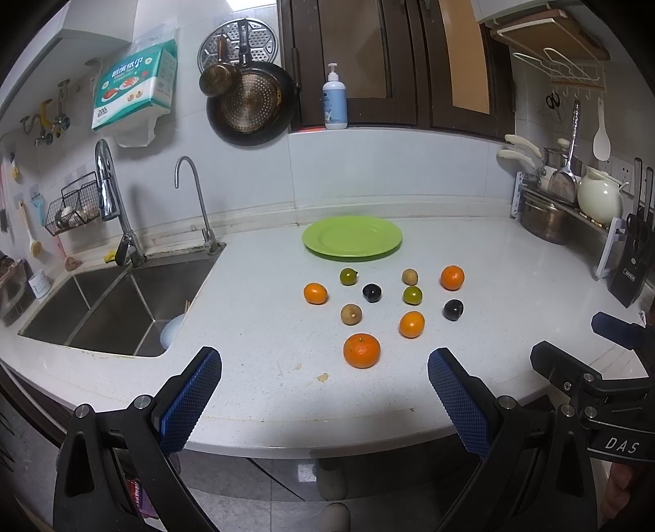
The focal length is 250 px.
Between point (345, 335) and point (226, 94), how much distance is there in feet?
1.891

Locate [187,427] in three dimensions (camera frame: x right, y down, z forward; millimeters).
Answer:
(-50, 54, 70)

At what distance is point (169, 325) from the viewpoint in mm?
556

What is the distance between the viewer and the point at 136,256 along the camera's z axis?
591mm

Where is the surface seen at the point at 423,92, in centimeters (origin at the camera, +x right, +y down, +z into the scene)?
(28.7, -54.0, 54.3)

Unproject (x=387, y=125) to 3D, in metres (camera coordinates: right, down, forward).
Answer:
(0.180, -0.432, 0.605)

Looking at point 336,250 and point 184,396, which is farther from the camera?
point 336,250

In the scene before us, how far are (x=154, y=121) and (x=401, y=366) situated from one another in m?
0.747

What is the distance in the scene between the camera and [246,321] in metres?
0.357

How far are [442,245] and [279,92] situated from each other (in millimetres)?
514

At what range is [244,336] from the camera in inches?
13.03

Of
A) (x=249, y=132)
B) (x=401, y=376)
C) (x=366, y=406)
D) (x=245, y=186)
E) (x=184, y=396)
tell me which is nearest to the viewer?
(x=184, y=396)

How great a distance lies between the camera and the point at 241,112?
0.475 metres

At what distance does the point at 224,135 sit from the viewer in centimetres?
51.7

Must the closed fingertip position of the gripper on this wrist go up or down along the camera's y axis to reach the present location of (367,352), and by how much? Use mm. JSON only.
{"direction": "down", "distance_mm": 46}

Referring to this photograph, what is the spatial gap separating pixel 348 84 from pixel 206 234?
0.569 metres

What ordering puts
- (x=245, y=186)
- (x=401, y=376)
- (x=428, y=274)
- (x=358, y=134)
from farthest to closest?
(x=245, y=186) > (x=358, y=134) > (x=428, y=274) > (x=401, y=376)

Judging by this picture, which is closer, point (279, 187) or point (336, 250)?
point (336, 250)

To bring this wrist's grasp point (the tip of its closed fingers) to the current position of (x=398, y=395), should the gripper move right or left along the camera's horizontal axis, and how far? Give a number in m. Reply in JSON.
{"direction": "right", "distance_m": 0.079}

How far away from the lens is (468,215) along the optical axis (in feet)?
2.218

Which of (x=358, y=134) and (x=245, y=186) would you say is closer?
(x=358, y=134)

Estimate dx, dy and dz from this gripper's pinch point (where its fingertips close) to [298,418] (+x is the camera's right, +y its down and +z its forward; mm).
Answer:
(-26, 107, 94)

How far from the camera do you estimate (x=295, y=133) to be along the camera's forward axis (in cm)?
55.4

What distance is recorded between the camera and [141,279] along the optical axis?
602 mm

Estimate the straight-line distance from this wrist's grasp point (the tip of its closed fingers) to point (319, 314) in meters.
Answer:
0.232

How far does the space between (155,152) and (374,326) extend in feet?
2.353

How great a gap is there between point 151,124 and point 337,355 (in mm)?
682
